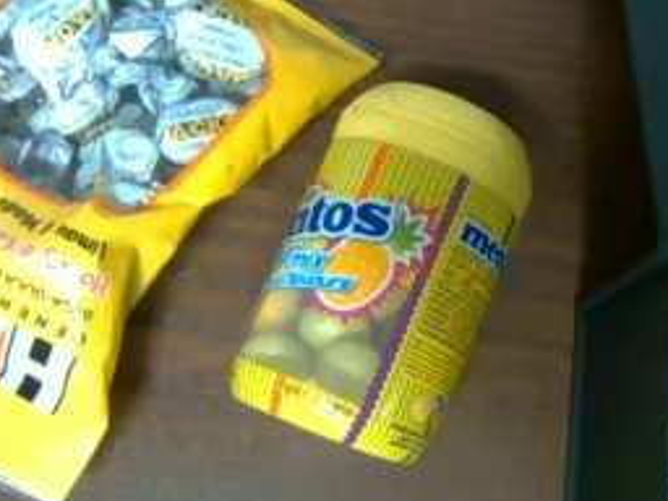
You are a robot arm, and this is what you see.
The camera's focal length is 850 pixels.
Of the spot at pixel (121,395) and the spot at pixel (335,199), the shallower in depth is the spot at pixel (335,199).
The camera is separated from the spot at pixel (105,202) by 23.7 centimetres.
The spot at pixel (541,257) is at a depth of 26.5 centimetres.
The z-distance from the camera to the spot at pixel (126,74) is 24.8 centimetres.
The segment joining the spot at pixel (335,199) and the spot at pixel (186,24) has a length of 7.2 centimetres.
